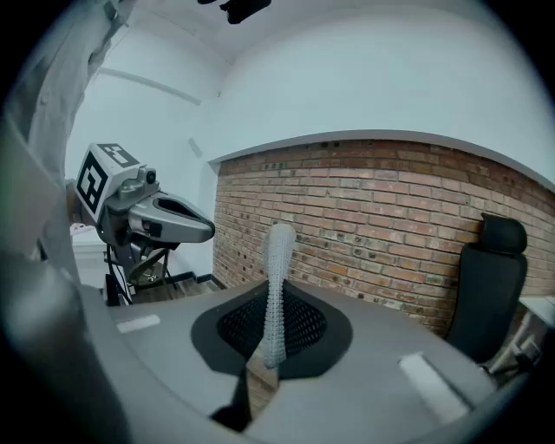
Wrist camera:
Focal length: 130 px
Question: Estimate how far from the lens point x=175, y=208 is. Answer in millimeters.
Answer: Approximately 172mm.

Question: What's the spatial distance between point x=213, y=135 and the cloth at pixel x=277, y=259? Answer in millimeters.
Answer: Roughly 1487mm.

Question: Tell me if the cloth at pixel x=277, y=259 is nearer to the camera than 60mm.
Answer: no

